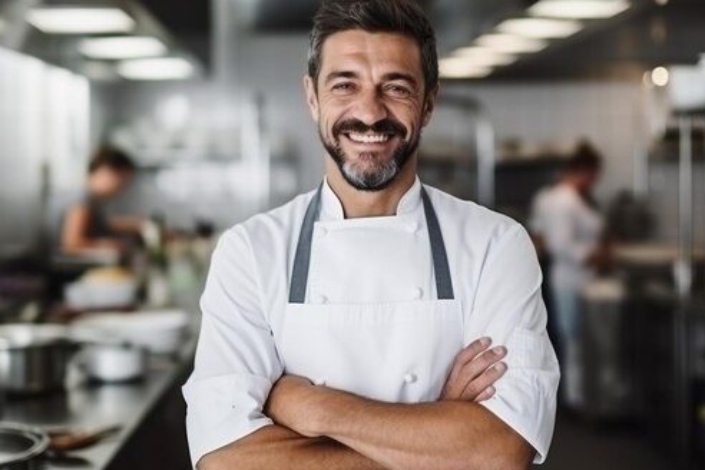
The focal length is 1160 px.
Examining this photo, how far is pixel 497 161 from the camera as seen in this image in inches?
333

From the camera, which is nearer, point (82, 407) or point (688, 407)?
point (82, 407)

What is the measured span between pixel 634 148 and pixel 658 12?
4570 mm

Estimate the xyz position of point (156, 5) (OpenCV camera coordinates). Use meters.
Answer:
(-0.62, -0.73, 3.65)

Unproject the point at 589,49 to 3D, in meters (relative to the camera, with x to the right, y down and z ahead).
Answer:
(1.19, -0.93, 5.78)

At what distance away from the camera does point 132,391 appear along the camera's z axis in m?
3.15

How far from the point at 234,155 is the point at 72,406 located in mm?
5502

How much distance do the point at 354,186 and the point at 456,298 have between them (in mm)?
252

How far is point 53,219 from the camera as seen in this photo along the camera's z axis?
6915 mm

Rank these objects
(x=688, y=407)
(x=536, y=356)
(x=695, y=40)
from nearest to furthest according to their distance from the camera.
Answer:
(x=536, y=356)
(x=695, y=40)
(x=688, y=407)

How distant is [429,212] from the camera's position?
2014 millimetres

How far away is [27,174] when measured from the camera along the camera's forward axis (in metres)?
6.50

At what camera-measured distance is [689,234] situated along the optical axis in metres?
5.53

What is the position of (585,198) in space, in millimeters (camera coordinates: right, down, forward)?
(1432, -225, 7097)

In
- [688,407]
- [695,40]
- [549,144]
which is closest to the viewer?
[695,40]

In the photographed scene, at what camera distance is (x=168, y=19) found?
393 centimetres

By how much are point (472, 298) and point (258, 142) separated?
19.2 feet

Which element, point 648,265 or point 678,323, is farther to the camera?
point 648,265

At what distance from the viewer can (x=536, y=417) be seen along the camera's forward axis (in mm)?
1787

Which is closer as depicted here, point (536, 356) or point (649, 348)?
point (536, 356)

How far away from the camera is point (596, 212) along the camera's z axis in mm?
7069

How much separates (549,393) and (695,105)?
3120 millimetres

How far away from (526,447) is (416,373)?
23 cm
